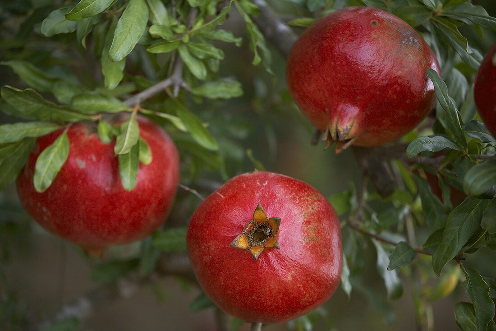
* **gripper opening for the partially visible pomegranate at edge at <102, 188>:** 0.099 m
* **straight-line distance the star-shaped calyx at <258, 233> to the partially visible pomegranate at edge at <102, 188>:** 0.119 m
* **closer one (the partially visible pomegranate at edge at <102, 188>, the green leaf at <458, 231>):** the green leaf
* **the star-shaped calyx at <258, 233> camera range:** 0.346 m
